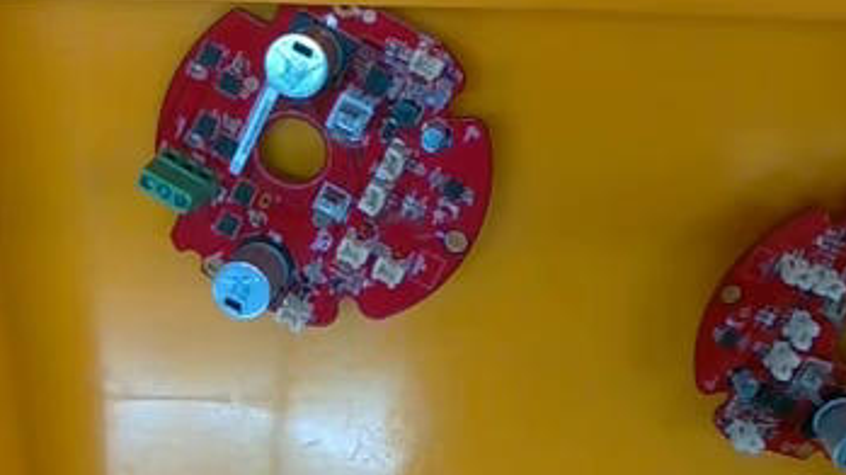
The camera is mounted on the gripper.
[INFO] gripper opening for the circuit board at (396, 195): 9.0 centimeters
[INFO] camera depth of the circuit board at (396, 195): 25.5 centimeters
